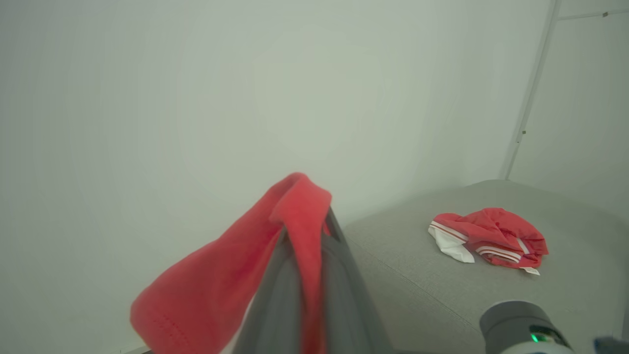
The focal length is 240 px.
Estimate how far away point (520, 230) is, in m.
0.50
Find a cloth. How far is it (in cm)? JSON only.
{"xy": [490, 232], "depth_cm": 48.5}
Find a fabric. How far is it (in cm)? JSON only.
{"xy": [433, 294], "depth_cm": 45.4}
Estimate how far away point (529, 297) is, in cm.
41.8
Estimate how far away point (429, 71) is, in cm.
85.7
